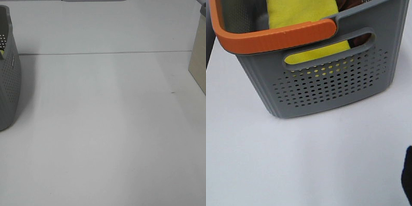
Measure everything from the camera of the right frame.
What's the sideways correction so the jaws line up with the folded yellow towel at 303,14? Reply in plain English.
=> Close to 0.8 cm to the right.
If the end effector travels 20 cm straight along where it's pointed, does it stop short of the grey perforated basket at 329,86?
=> yes
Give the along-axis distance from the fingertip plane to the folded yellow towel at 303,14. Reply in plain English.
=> About 41.6 cm along the axis.
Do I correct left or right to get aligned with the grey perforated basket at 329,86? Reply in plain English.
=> Should be right.
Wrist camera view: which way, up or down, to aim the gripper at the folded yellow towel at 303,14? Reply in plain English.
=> Go up.
